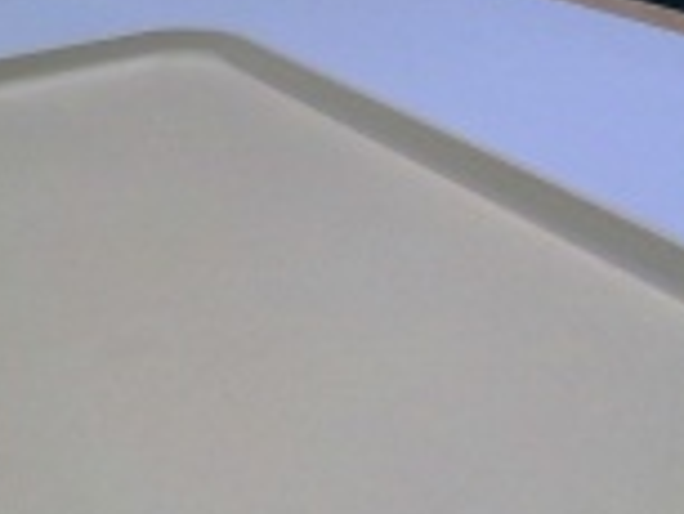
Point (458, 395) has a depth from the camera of 21.9 cm.
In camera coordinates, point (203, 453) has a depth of 20.1 cm.
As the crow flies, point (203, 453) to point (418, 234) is 10.7 cm.
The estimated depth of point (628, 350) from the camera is 23.4 cm.
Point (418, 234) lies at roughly 28.3 cm from the camera.
